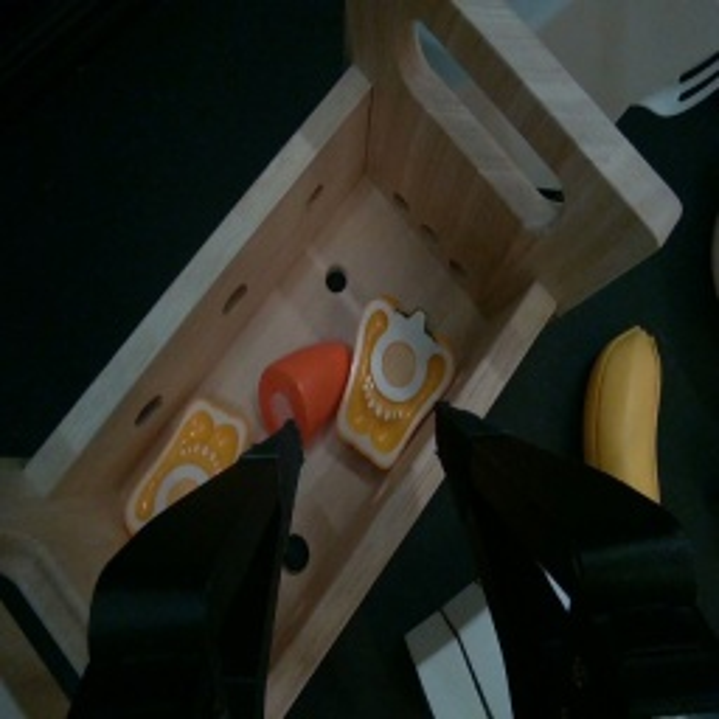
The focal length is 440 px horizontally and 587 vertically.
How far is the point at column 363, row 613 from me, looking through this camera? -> 234 millimetres
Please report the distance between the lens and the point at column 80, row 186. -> 270 millimetres
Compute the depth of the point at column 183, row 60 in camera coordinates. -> 282 millimetres
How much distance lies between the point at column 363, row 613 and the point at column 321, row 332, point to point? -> 117 millimetres
